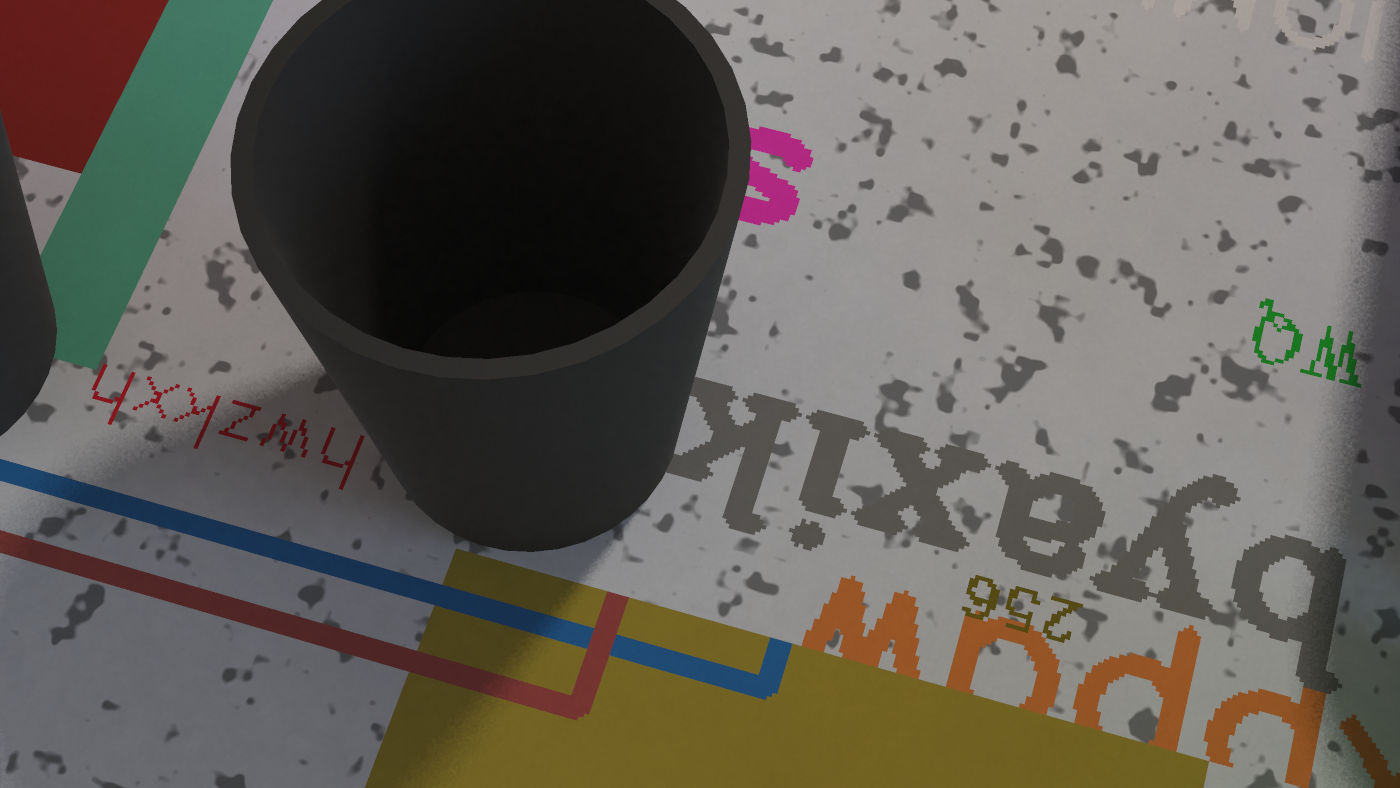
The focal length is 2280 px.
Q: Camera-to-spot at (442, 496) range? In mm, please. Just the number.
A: 349
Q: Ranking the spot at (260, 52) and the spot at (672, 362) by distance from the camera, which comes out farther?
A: spot at (260, 52)
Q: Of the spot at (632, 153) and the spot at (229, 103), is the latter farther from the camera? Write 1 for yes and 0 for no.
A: 1
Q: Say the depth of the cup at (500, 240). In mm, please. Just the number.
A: 375
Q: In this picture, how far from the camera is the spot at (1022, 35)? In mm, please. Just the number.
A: 416
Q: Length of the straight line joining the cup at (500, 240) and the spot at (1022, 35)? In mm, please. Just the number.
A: 108
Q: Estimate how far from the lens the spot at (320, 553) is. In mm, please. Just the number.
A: 370
